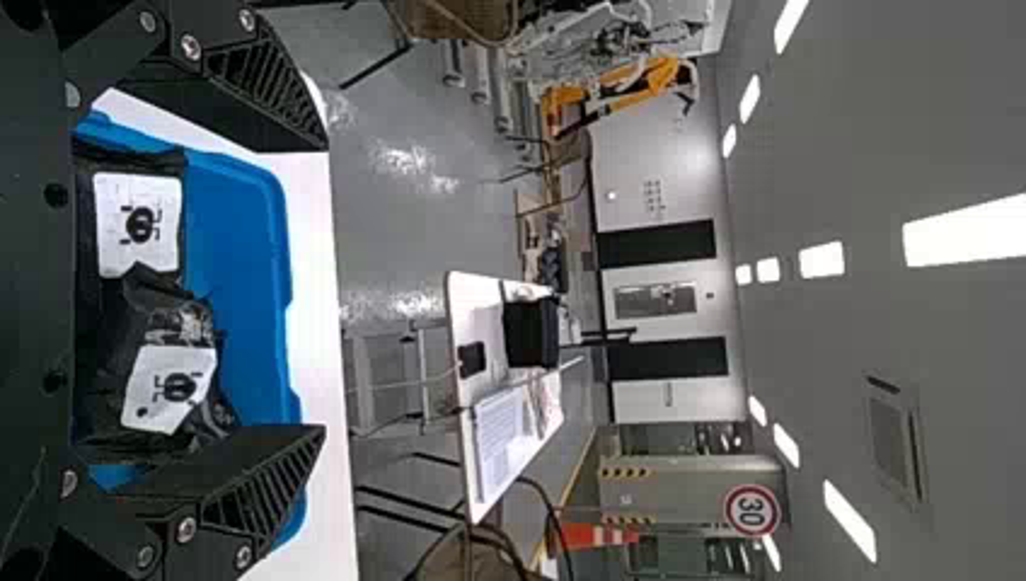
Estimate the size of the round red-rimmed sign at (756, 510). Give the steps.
Actual span ≈ 46.0 cm
Edges: (724, 510), (780, 510)
Span in pixels = 780 − 724 = 56 px
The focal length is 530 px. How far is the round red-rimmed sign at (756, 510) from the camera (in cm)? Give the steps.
Depth = focal length × actual span / span in pixels = 530 × 46.0 / 56 = 435.4 cm
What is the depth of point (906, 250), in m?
3.16
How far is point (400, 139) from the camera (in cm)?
270.2
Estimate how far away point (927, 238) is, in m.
2.90
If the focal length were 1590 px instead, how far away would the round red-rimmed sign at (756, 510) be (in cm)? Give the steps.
Depth = focal length × actual span / span in pixels = 1590 × 46.0 / 56 = 1306.1 cm
